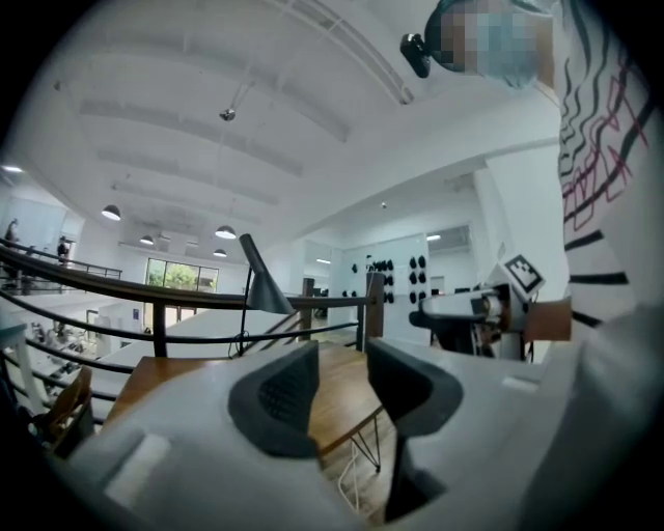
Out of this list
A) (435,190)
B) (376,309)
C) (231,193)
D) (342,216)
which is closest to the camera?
(376,309)

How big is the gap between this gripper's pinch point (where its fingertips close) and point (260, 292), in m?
0.442

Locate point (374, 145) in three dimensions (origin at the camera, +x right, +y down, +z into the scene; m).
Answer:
(0.523, -1.736, 1.932)

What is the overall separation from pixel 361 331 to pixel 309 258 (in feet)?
10.893

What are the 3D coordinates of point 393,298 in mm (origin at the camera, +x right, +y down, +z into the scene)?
(1338, 811, 3602)

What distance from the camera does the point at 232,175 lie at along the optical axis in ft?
10.273

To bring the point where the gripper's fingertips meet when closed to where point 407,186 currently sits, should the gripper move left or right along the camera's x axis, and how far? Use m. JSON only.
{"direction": "right", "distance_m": 0.777}

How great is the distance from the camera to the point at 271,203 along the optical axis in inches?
164.04

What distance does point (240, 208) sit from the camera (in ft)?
14.142

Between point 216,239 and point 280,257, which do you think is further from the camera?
point 216,239

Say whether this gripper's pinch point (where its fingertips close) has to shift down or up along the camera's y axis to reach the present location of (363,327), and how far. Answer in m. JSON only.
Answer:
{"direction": "down", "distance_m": 0.606}

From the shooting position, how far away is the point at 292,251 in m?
3.703

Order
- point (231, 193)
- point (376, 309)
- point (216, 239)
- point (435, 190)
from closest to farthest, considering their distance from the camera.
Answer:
point (376, 309) < point (435, 190) < point (231, 193) < point (216, 239)

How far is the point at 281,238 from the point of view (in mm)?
3711

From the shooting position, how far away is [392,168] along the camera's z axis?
1648mm

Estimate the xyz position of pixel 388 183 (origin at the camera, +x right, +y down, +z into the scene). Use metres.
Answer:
(0.589, -0.954, 1.662)

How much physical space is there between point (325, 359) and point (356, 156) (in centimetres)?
264.5

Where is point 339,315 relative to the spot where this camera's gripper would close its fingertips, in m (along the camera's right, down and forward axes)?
(0.041, 1.389, 4.153)

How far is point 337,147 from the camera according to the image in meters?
2.576

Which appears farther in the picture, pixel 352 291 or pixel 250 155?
pixel 352 291

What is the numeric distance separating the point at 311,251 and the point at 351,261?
1.216 metres

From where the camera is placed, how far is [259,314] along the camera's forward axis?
2283mm

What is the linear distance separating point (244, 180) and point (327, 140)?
2.351 m

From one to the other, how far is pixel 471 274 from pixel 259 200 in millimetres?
6462

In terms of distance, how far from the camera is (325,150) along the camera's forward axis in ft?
9.179

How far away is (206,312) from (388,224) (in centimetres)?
419.1

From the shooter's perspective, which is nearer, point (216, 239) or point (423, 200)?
point (423, 200)
